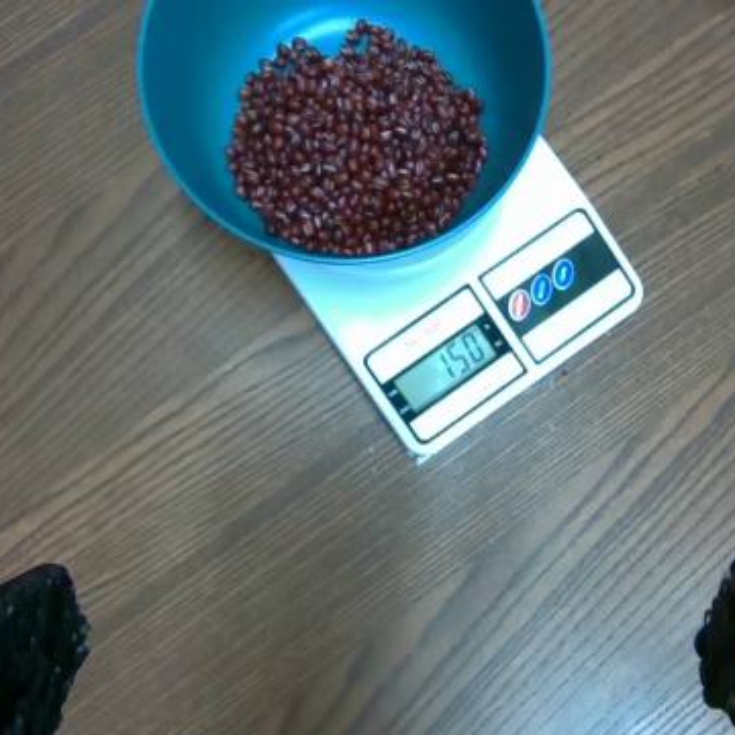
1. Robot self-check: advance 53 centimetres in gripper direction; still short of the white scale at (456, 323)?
No.
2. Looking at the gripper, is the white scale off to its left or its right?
Right.
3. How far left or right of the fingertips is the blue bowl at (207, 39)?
Should be 9.2 centimetres left.
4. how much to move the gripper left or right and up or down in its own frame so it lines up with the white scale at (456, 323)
The gripper should go 2.5 centimetres right and 5.8 centimetres down.
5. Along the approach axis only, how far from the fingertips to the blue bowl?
Still 26.7 centimetres.
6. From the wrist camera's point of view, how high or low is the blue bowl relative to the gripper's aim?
Moving 7.5 centimetres up aligns it.
